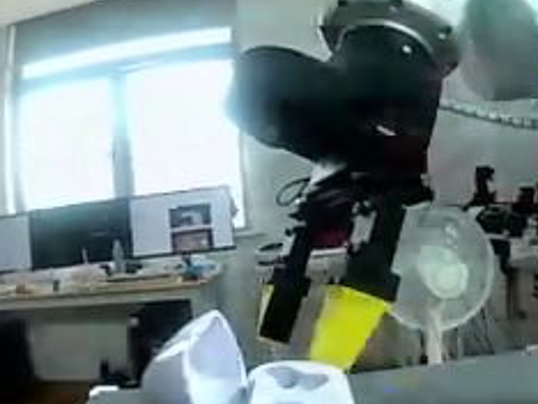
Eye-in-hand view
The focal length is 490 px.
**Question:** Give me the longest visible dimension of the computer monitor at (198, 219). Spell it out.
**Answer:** fifty-four centimetres

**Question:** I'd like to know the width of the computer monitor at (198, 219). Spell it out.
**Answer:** thirty-four centimetres

